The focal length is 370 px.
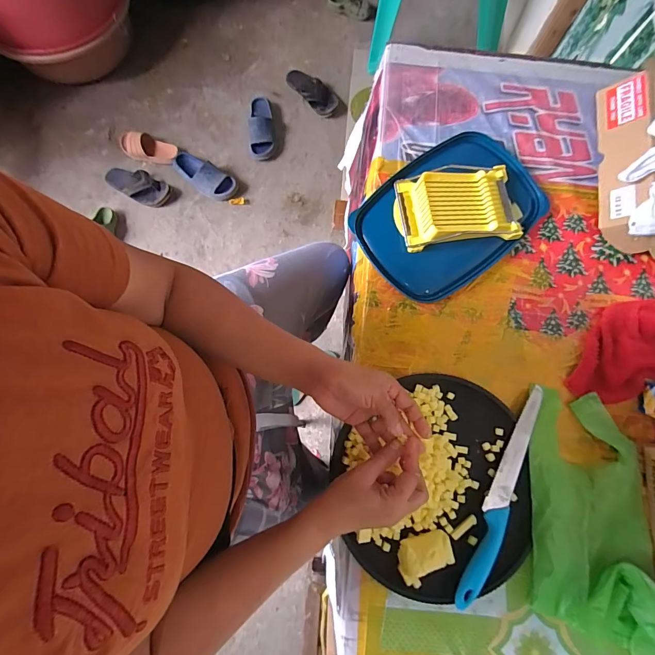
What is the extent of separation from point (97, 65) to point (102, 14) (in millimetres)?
289

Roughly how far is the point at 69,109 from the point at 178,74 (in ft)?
1.431

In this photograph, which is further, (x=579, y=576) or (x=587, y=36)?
(x=587, y=36)

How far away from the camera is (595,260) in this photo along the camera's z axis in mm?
616

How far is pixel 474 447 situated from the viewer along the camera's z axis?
0.537 metres

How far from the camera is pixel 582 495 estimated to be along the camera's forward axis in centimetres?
50.3

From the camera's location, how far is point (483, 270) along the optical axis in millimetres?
602

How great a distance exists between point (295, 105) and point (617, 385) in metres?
1.467

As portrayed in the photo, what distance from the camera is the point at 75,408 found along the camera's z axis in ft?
0.731

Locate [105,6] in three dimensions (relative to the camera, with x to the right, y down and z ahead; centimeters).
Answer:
(-75.7, -109.6, 125.0)

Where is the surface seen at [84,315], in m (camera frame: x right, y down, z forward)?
(-0.163, -0.008, 0.246)

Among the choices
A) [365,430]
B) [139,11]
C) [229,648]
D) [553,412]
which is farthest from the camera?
[139,11]

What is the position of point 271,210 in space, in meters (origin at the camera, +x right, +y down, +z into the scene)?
(-0.217, -0.455, 1.418)

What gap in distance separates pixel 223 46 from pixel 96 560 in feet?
6.290

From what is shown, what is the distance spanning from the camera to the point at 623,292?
1.990 feet

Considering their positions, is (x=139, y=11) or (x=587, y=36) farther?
(x=139, y=11)

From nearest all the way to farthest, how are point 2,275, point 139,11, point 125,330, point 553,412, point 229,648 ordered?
point 2,275 < point 125,330 < point 553,412 < point 229,648 < point 139,11

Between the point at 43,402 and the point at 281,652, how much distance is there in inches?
52.25

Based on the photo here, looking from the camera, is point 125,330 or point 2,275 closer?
point 2,275

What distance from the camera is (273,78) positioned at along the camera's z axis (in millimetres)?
1521

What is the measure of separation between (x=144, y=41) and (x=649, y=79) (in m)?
1.714

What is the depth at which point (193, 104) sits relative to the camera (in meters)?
1.466

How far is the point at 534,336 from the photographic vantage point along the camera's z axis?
58.5 cm
